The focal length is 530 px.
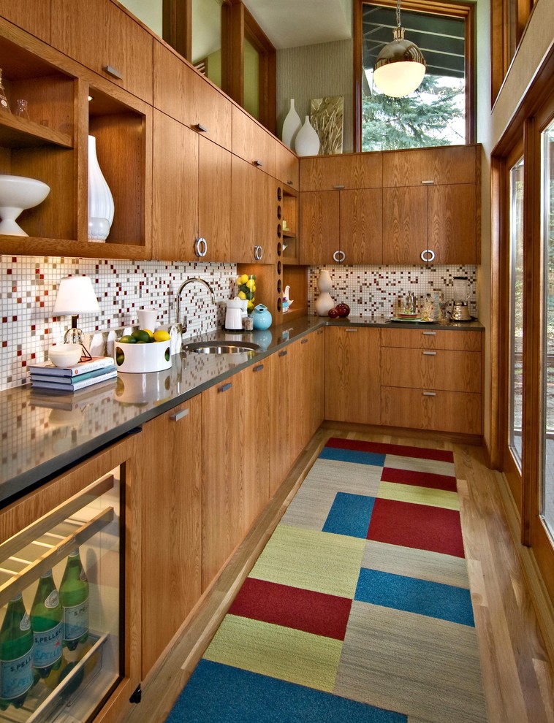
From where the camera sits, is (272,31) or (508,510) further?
(272,31)

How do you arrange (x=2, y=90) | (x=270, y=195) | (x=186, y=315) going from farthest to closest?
(x=270, y=195)
(x=186, y=315)
(x=2, y=90)

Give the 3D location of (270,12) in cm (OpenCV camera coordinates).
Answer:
(-5, -267, 409)

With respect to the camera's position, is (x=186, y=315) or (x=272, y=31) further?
(x=272, y=31)

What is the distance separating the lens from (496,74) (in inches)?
133

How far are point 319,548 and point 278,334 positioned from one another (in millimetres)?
1473

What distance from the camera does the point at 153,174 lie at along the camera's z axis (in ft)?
7.42

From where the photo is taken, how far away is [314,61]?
485 cm

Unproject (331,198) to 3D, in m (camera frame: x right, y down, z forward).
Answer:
(0.48, -1.43, 4.66)

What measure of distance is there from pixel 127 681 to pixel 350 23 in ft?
16.6

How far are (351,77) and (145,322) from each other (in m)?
3.64

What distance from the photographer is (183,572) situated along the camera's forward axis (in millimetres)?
1882

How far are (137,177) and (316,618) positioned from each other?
6.26 feet

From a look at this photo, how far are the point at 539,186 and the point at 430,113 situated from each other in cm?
266

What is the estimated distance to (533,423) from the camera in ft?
8.09

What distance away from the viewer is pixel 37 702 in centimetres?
122

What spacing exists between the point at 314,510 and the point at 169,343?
4.40 feet

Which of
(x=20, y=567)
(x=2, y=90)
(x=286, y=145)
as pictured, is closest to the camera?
(x=20, y=567)

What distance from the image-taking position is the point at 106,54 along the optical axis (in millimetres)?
1915

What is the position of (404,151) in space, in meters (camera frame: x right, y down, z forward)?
(1.06, -1.74, 4.41)

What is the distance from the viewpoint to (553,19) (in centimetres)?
181

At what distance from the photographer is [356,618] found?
81.2 inches

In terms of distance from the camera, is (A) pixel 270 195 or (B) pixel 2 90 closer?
(B) pixel 2 90
